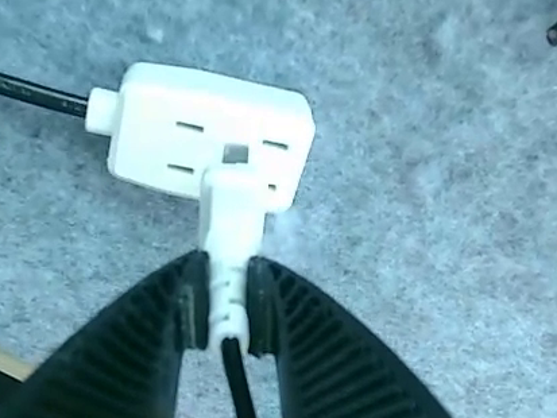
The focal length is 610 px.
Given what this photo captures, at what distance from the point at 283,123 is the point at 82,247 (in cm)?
8.3

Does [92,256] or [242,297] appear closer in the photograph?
[242,297]

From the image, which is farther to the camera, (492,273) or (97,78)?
(492,273)

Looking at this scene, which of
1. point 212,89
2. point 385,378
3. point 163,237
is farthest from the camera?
point 163,237

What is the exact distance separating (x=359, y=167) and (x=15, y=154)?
100mm

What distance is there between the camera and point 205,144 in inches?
6.11

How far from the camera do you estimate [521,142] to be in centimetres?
17.5

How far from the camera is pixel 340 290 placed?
20.3 centimetres

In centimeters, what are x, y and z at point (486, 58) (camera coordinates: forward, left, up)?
(16.2, -5.6, 4.0)

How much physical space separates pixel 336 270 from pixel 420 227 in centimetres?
3.0

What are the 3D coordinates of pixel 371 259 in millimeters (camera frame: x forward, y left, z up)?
(197, -30, -16)

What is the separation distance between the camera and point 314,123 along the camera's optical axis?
0.172 meters

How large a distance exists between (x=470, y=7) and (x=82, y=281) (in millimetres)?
144

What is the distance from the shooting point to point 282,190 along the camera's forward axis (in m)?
0.163

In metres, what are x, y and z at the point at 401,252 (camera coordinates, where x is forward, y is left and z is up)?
(0.195, -0.039, -0.014)

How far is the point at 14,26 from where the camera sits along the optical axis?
156 mm

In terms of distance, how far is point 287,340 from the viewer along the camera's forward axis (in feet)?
0.347

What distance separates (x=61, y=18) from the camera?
155 mm

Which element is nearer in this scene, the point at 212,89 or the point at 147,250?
the point at 212,89

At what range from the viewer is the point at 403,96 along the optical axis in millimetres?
168

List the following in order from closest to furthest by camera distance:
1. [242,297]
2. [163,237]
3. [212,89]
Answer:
[242,297] → [212,89] → [163,237]

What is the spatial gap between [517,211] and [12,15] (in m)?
0.154

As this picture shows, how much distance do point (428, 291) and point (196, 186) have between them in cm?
8.9
